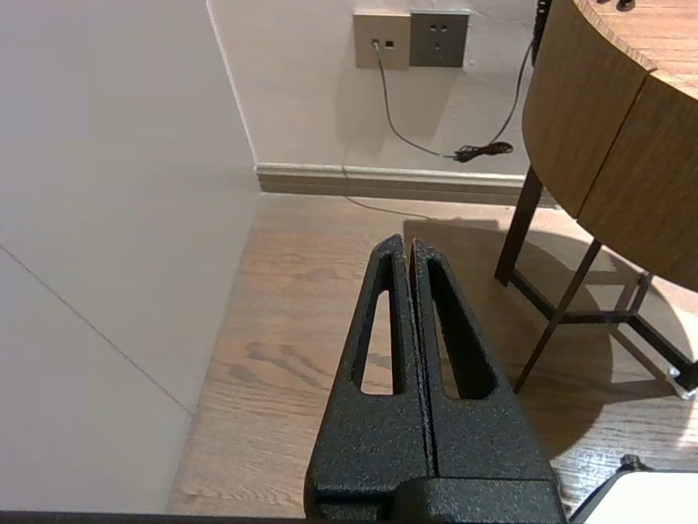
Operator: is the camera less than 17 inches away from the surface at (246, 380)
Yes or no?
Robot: no
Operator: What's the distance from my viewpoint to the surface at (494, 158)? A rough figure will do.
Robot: 105 centimetres
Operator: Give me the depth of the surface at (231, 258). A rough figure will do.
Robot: 102 centimetres
